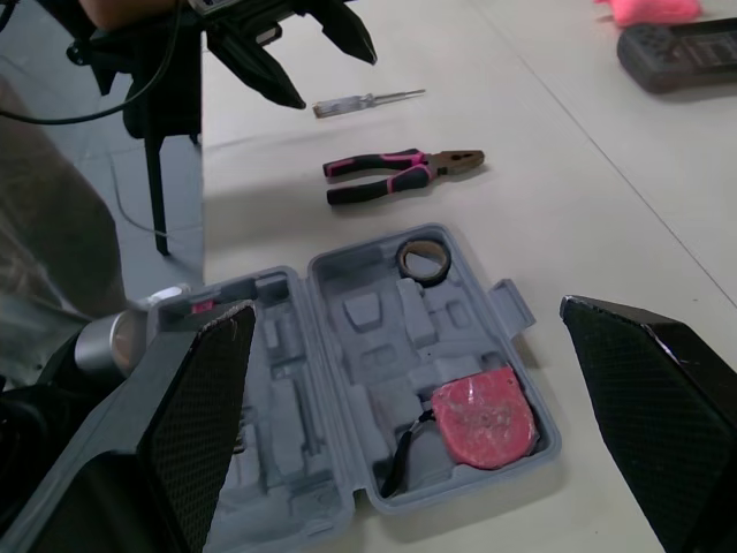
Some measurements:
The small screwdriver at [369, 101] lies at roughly 51 centimeters from the camera.
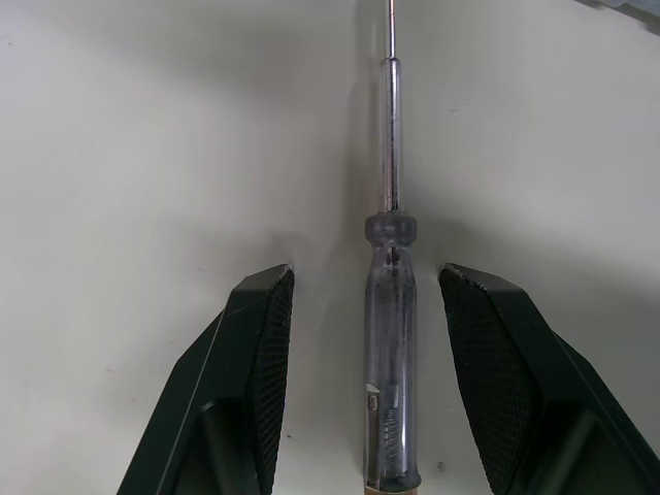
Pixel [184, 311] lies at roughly 10 centimeters from the camera.
